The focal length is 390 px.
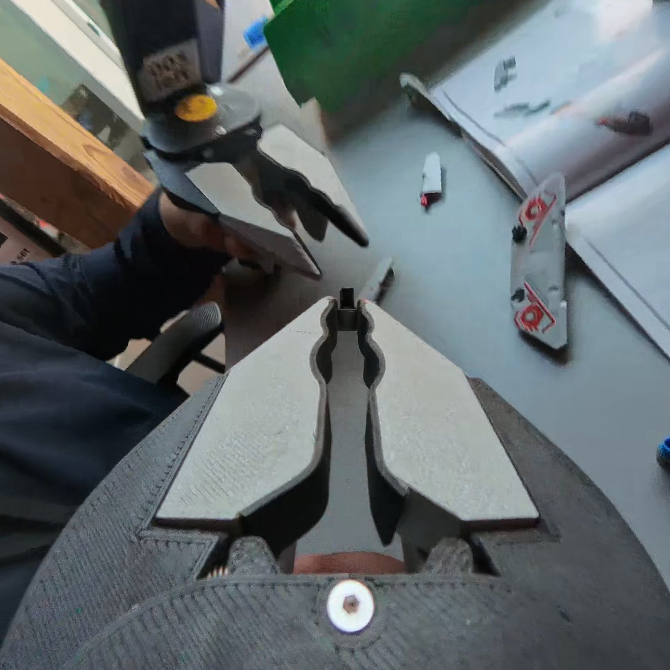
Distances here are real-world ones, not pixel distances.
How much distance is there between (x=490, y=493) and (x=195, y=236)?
301 mm

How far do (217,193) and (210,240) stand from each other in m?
0.083

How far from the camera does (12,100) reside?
0.806 metres

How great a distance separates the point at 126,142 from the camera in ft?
14.205

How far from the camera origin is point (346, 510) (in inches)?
7.45

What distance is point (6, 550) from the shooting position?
0.772ft

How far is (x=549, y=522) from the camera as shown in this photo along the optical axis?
2.46 inches

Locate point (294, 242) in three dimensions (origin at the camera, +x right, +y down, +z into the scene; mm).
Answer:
(-21, -48, 203)

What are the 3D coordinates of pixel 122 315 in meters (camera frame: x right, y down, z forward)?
(-0.227, -0.020, 0.426)

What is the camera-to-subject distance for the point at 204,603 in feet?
0.164

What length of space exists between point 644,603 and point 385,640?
3.7 cm

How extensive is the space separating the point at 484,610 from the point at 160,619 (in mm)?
41

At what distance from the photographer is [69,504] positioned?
27.3 centimetres

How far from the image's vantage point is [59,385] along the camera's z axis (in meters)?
0.320

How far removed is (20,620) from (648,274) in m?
0.210

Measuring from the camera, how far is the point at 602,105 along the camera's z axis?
188mm

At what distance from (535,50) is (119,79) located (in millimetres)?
5381

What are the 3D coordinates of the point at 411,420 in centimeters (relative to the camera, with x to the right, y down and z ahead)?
(1.7, 1.8, 8.3)
